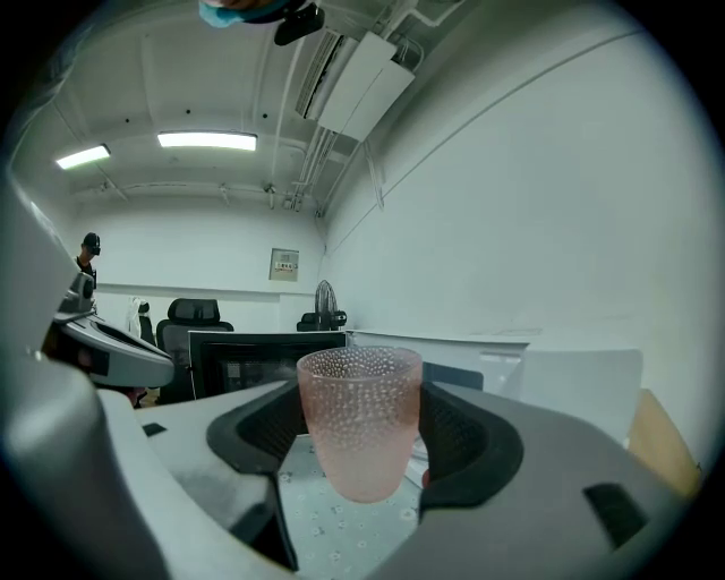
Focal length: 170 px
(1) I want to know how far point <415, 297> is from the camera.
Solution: The depth is 109 centimeters.
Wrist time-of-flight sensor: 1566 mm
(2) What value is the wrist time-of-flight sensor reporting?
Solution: The wrist time-of-flight sensor is reporting 1566 mm.
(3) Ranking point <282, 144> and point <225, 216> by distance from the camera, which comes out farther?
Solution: My answer is point <225, 216>.
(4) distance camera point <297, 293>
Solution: Somewhere near 277 centimeters.
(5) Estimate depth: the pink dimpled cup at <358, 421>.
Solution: Depth: 7 centimeters.
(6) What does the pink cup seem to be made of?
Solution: Translucent plastic or glass
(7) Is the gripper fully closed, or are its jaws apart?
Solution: Jaws apart, around a cup
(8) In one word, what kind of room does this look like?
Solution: Office
